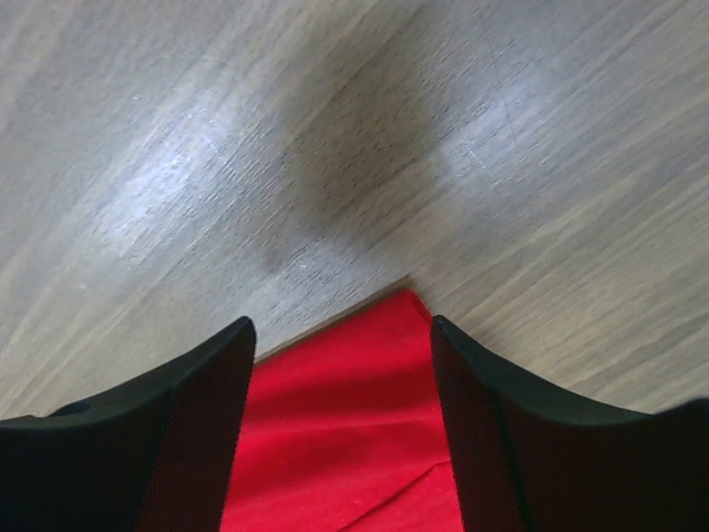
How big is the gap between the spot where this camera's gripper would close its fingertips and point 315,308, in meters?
0.026

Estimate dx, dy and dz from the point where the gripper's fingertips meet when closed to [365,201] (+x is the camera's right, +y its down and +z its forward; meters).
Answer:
(0.009, -0.043, 0.001)

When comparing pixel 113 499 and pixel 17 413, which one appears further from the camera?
pixel 17 413

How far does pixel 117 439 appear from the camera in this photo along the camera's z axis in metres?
0.067

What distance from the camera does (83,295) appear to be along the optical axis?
0.170 m

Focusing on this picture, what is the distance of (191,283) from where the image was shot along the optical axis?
0.167 metres

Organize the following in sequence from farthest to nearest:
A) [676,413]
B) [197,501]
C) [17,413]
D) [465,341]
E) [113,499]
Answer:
[17,413] → [465,341] → [197,501] → [113,499] → [676,413]

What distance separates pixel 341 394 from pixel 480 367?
0.093 metres

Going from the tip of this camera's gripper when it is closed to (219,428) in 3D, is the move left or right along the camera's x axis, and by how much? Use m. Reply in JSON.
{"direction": "left", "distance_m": 0.030}

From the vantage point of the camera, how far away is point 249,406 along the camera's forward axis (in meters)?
0.182

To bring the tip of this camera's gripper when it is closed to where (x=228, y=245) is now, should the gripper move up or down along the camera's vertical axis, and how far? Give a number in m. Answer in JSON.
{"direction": "up", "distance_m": 0.028}

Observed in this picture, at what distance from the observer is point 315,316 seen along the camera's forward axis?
0.175 metres

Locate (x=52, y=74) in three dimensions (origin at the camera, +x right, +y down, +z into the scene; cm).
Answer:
(-9.3, -5.9, 13.1)

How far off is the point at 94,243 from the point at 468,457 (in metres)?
0.146

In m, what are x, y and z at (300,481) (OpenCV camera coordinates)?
(-0.025, 0.094, 0.191)

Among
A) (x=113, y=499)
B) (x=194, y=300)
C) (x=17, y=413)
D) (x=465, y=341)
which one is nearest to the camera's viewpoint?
(x=113, y=499)

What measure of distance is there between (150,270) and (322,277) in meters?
0.066

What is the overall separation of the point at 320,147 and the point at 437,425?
0.408ft

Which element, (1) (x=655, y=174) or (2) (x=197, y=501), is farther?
(1) (x=655, y=174)

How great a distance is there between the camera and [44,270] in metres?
0.165

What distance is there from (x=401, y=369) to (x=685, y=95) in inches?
5.23

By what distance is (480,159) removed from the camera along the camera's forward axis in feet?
0.468

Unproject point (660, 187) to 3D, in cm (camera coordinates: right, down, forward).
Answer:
(10.4, -2.7, 14.7)

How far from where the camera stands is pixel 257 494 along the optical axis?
0.195 metres

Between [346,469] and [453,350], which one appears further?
[346,469]

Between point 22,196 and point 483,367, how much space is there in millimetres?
161

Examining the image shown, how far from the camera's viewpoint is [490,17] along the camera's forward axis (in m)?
0.122
